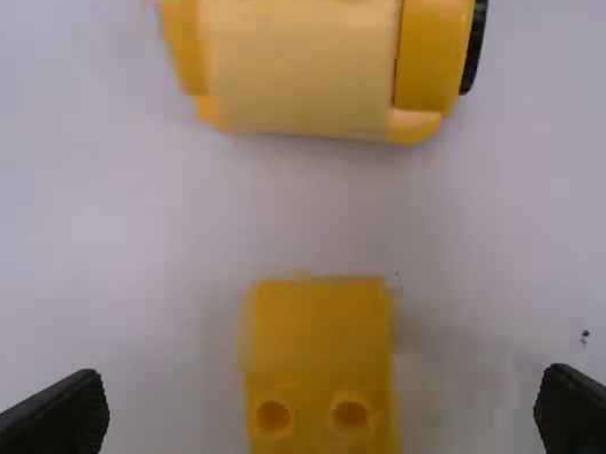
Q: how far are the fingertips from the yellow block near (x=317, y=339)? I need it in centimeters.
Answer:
about 1.1 centimeters
